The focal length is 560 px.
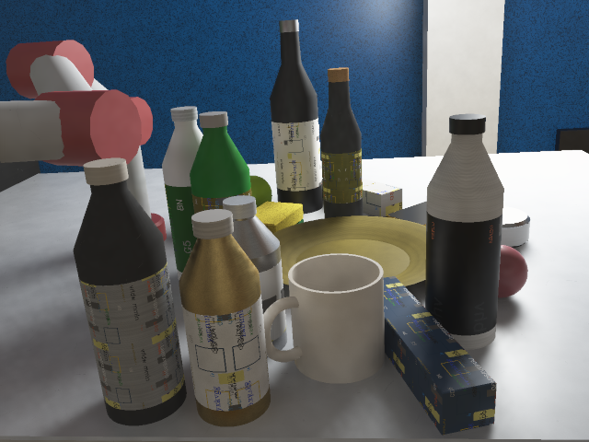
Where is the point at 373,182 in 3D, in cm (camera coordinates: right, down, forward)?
(13.0, -6.3, 93.0)

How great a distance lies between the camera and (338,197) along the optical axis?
0.83 metres

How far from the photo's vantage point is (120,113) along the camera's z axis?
487mm

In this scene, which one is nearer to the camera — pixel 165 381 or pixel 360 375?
pixel 165 381

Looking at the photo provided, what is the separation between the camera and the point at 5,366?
21.36 inches

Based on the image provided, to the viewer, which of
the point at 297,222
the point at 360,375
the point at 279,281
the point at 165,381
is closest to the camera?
the point at 165,381

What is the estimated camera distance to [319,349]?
47.6cm

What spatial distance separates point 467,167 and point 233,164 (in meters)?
0.24

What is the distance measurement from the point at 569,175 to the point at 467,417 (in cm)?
76.2

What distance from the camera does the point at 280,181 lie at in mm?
921

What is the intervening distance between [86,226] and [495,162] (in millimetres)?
948

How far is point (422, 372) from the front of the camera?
0.43 metres

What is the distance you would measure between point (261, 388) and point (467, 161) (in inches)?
9.94

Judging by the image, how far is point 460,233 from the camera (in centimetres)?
48.4

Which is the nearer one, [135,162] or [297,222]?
[135,162]

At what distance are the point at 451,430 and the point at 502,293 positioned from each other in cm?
21.6

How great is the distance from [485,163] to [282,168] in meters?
0.47

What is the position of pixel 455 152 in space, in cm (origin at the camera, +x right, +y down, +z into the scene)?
(13.8, -5.9, 48.2)

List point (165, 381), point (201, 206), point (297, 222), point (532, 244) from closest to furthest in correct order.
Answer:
1. point (165, 381)
2. point (201, 206)
3. point (532, 244)
4. point (297, 222)

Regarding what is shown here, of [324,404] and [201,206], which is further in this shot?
[201,206]

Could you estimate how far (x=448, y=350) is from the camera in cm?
45.3

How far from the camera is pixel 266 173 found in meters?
1.20

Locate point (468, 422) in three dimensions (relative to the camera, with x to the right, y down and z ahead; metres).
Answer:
(0.129, 0.149, 0.416)
